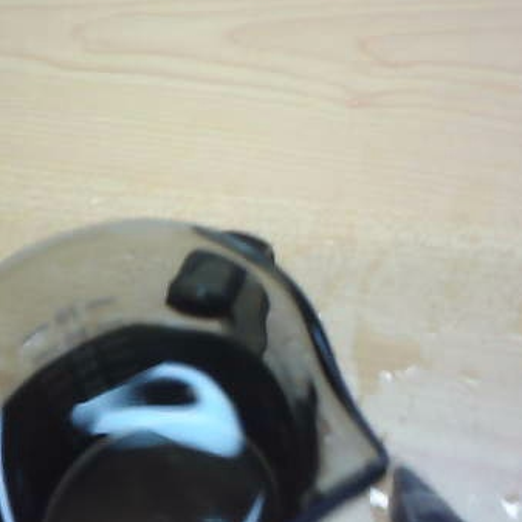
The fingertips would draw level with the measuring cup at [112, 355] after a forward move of 2.6 centimeters.
